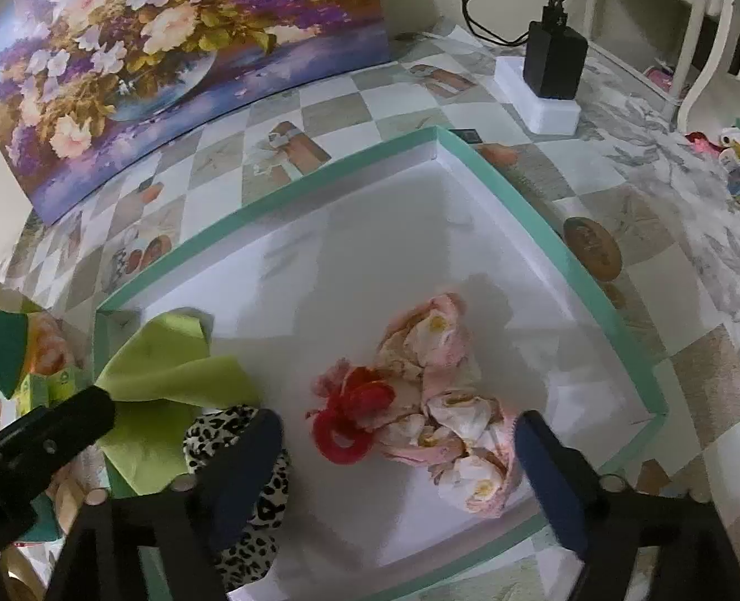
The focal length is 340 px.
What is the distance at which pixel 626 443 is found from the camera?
12.6cm

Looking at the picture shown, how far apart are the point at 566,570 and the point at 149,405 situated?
239 millimetres

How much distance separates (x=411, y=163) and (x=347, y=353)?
0.143m

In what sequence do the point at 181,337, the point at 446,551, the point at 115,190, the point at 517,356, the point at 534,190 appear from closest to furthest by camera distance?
the point at 446,551
the point at 517,356
the point at 181,337
the point at 534,190
the point at 115,190

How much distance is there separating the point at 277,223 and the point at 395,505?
18.7cm

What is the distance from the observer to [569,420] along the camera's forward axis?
0.141 metres

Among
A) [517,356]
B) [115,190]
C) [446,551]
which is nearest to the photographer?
[446,551]

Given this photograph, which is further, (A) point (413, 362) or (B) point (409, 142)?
(B) point (409, 142)

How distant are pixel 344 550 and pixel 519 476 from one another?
91 millimetres

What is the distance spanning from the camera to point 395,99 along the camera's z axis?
0.933 feet

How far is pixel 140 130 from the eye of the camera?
12.89 inches

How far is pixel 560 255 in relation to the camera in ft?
0.523

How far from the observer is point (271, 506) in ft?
0.410

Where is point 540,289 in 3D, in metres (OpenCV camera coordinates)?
(0.096, -0.007, 0.176)

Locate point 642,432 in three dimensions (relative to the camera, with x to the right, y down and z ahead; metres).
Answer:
(0.128, 0.061, 0.114)

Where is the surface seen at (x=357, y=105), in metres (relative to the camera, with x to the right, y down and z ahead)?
(-0.014, -0.186, 0.288)

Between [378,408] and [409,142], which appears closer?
[378,408]

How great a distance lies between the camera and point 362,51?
12.79 inches

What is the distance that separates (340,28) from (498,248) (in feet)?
1.057

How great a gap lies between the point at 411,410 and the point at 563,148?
24.5 cm

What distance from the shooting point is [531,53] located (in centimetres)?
20.7

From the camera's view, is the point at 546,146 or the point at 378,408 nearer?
the point at 378,408

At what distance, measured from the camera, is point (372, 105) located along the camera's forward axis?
0.284 m
